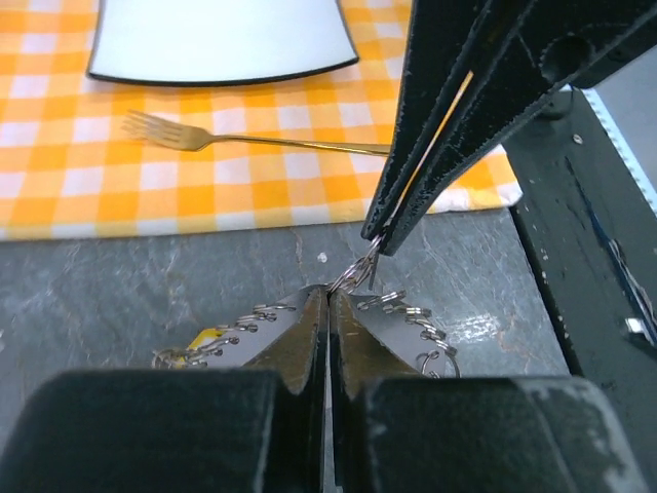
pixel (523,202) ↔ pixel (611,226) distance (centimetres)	6.9
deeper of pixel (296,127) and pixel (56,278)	pixel (296,127)
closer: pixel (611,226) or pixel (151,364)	pixel (151,364)
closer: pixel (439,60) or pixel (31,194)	pixel (439,60)
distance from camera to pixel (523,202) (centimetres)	31.5
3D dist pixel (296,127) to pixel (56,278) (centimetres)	20.0
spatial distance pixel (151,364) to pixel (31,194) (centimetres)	14.7
